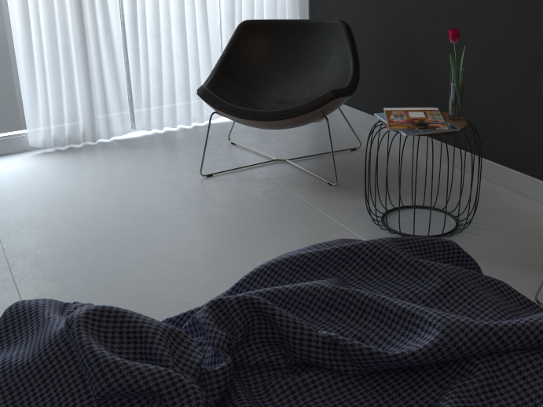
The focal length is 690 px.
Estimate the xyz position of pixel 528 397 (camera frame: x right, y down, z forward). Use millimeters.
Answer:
(369, 278, 1039)

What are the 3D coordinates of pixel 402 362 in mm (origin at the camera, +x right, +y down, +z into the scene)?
(194, 235, 1061)

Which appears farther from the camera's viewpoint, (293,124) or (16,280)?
(293,124)

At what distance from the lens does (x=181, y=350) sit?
3.51ft

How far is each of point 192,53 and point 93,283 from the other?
2043mm

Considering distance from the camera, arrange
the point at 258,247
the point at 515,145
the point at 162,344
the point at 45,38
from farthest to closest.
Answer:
the point at 45,38 > the point at 515,145 > the point at 258,247 > the point at 162,344

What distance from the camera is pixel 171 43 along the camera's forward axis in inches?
159

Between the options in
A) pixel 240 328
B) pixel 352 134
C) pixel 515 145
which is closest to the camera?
pixel 240 328

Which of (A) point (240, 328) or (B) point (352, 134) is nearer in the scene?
(A) point (240, 328)

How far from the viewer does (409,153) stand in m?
3.71

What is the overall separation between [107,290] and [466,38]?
2000mm

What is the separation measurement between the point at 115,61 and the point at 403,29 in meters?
1.62

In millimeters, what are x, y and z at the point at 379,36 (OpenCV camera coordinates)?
(595, -924, 3824)

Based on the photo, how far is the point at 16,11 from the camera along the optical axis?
3.61 metres

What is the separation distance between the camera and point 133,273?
2.56m

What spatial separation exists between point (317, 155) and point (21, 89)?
1663 mm

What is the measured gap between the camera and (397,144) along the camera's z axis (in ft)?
12.6

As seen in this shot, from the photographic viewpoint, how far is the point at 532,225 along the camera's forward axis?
2.86 metres

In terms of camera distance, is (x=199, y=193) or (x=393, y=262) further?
(x=199, y=193)

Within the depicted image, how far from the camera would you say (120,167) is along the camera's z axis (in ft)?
11.9

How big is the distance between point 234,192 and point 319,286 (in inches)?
82.2

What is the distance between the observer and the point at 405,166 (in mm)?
3528

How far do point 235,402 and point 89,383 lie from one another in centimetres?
22
